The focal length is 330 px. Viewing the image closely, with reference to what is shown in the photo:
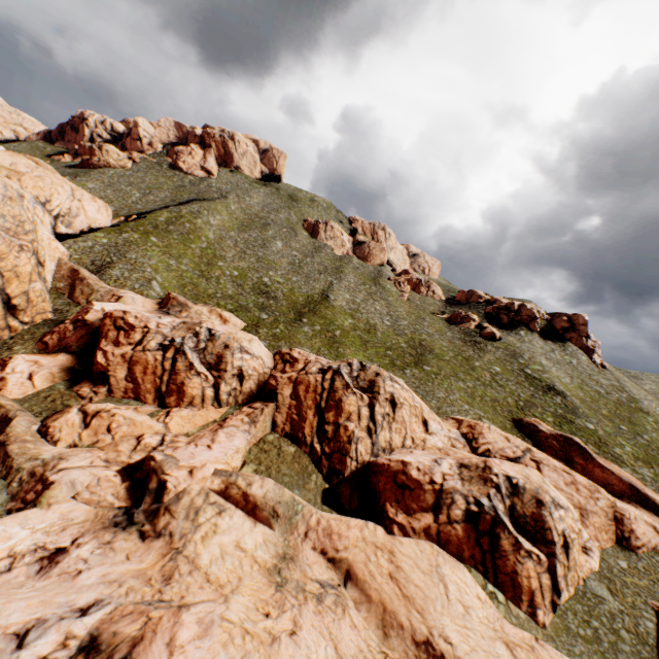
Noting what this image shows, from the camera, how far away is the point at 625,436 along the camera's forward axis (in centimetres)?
4616

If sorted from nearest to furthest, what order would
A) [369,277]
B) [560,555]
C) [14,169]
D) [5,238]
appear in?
[560,555], [5,238], [14,169], [369,277]

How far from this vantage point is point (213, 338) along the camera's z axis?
3444cm

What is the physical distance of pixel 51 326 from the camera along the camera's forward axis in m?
36.6

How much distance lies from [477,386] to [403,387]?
69.3ft

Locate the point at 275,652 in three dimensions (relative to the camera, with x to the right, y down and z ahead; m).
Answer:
(-2.12, 12.67, 12.93)

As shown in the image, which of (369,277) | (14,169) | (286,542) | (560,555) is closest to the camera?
(286,542)

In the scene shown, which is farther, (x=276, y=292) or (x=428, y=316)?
(x=428, y=316)

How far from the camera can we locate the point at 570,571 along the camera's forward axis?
25062 mm

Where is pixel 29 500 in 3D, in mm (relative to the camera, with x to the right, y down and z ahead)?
(-18390, 10504, 20188)

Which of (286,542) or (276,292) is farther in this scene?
(276,292)

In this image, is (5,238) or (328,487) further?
(5,238)

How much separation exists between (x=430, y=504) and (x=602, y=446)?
3298cm

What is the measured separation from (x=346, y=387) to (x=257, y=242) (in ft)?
171

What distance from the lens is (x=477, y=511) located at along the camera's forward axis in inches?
952

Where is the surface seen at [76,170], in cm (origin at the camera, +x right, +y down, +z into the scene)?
(-5922, -3727, 7719)

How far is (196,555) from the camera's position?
17891 millimetres

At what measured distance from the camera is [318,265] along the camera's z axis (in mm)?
75938

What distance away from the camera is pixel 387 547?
72.7ft

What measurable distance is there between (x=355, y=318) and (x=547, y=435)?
1300 inches

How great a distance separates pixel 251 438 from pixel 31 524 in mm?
14939

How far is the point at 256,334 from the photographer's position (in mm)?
47719

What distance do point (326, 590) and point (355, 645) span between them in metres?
2.94
